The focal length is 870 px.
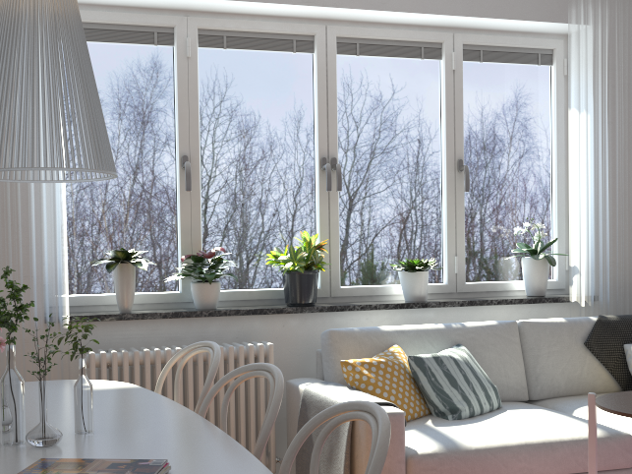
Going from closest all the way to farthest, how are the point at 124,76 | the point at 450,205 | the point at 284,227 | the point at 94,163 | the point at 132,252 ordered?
the point at 94,163
the point at 132,252
the point at 124,76
the point at 284,227
the point at 450,205

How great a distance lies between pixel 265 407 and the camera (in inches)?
164

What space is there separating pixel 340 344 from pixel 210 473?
241 cm

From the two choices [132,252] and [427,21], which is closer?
[132,252]

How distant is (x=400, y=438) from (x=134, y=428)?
1426 mm

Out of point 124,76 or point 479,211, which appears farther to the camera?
point 479,211

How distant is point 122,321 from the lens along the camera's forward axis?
161 inches

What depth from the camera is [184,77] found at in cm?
443

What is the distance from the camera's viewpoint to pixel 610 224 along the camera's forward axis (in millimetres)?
4984

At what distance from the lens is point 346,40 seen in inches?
188

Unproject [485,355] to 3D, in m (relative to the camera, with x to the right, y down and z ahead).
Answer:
(0.83, 0.58, 4.31)

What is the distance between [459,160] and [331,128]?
0.78m

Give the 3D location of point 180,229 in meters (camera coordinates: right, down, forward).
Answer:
(-0.69, -0.04, 4.41)

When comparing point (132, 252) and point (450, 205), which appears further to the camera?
point (450, 205)

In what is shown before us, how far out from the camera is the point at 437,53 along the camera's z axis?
16.3ft

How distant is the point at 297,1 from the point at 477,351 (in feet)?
6.41

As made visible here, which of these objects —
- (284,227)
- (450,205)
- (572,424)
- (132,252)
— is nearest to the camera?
(572,424)

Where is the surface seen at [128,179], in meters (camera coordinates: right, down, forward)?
(-0.95, -0.29, 4.36)

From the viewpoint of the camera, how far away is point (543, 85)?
523cm

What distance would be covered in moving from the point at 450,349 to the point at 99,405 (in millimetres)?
2081

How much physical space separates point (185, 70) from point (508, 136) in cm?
192

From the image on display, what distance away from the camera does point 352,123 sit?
4797 mm

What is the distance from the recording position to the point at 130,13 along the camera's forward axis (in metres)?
4.34
